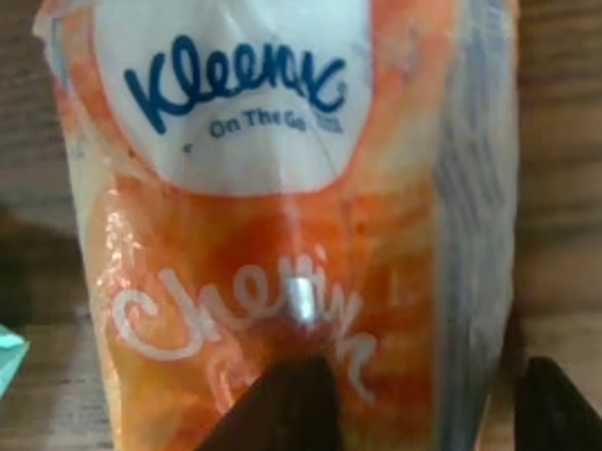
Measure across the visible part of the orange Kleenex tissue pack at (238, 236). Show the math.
Real size: about 5.4 cm
Endpoints: (82, 239), (511, 233)
Size in the image = sqrt((511 - 82)^2 + (239 - 233)^2) = 429 px
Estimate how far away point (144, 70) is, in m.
0.083
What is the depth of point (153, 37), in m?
0.082
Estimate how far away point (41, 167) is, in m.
0.122
